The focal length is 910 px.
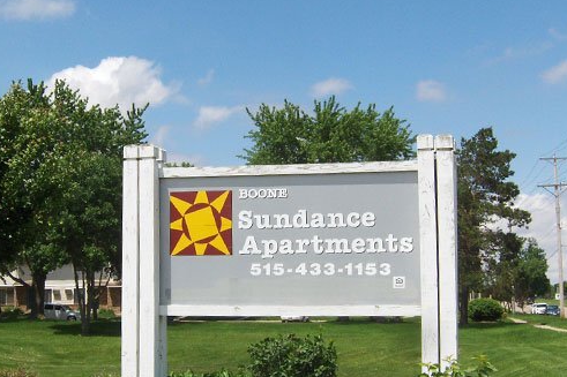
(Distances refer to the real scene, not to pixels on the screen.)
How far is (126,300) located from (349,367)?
742 inches

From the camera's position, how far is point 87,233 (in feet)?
148

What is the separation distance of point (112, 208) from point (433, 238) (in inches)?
1417

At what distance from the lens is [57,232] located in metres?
43.5

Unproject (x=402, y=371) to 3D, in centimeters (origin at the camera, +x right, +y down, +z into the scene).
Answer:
(335, 519, 2611)

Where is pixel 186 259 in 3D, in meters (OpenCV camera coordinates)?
(-1.19, 0.88, 11.12)

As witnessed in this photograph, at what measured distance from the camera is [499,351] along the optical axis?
28847 mm

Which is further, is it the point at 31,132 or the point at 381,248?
the point at 31,132

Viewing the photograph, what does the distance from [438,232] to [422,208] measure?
32 centimetres

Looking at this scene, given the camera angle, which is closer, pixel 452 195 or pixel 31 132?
pixel 452 195

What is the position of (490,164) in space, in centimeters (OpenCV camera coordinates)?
(1358, -160, 6144)

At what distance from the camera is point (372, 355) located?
3290 cm

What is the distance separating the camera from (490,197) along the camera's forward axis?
6175cm

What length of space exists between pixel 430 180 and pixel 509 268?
173 feet

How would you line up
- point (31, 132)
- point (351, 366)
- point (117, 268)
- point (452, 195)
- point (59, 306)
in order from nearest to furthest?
point (452, 195) < point (31, 132) < point (351, 366) < point (117, 268) < point (59, 306)

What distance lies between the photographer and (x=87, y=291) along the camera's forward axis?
48.5 meters

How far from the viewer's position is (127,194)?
36.3 ft

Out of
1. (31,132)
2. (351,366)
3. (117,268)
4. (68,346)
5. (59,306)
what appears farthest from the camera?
(59,306)

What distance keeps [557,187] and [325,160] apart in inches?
1236

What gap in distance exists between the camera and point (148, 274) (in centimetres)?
1092

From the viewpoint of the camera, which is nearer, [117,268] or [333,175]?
[333,175]

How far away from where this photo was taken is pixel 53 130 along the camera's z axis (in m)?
15.0

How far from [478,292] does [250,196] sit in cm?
5385
